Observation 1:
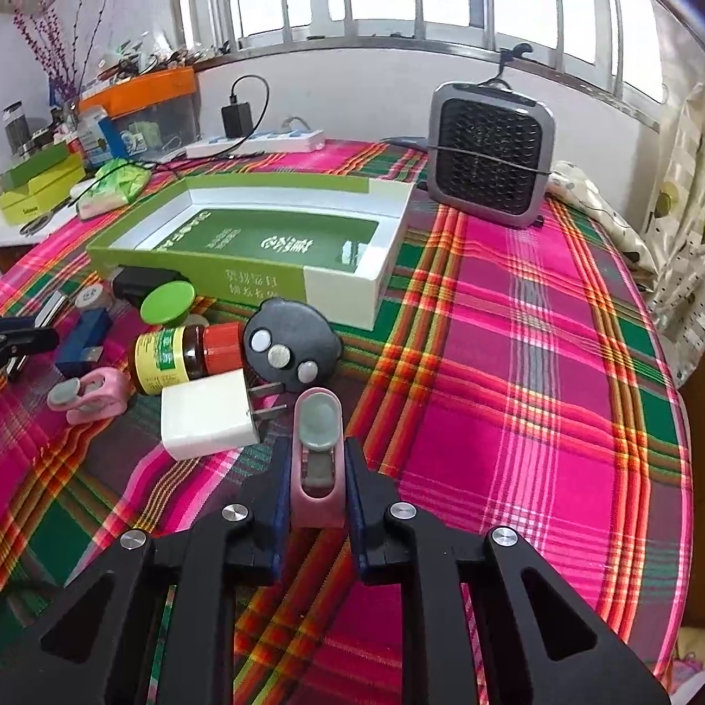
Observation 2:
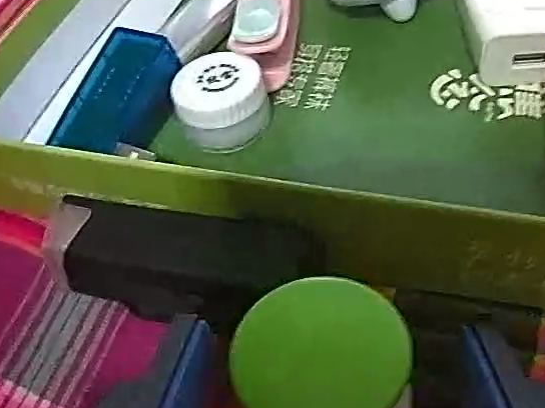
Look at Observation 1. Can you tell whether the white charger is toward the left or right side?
left
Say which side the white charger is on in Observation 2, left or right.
right
